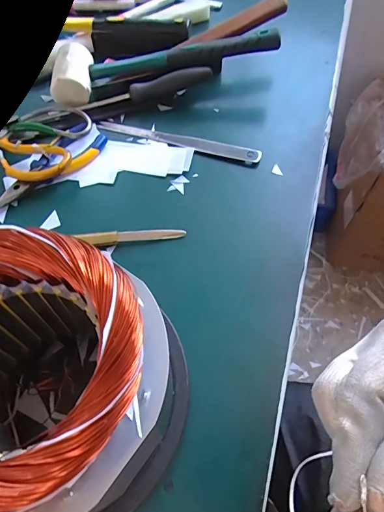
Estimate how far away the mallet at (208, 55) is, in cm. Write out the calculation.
Edge pixels: (53, 67), (277, 49)
Actual size ~ 28.6 cm
Size in the image = sqrt((277 - 53)**2 + (67 - 49)**2) = 225 px
Focal length ~ 360 px
Depth = focal length * actual size / size in the image = 360 * 28.6 / 225 = 45.8 cm
